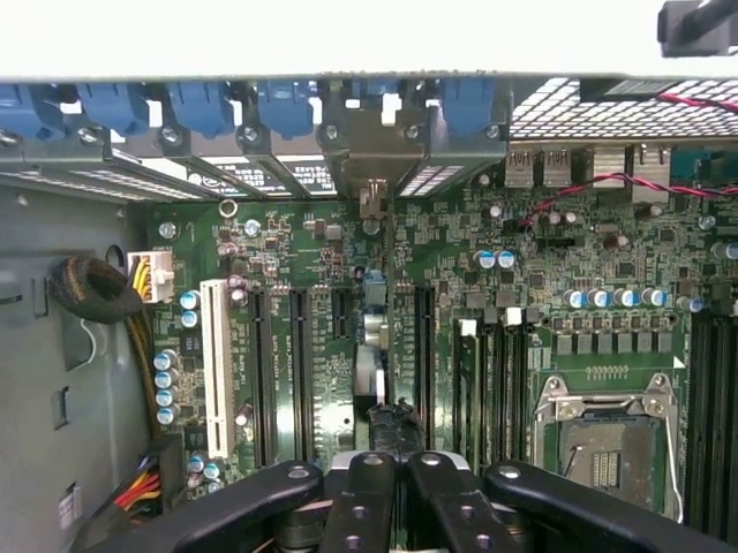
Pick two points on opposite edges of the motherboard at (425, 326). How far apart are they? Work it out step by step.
Physical size ≈ 27.4 cm
Opposite edges: (155, 315), (690, 338)
Apparent size = sqrt((690 - 155)^2 + (338 - 315)^2) = 535 px
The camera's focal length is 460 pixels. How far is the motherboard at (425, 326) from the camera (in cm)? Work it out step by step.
Distance from the camera = focal length * physical size / apparent size = 460 * 27.4 / 535 = 23.6 cm
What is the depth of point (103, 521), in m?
0.18
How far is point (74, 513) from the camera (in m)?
0.17
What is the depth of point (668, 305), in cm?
23.1
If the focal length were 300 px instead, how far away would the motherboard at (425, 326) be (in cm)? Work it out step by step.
Distance from the camera = focal length * physical size / apparent size = 300 * 27.4 / 535 = 15.4 cm
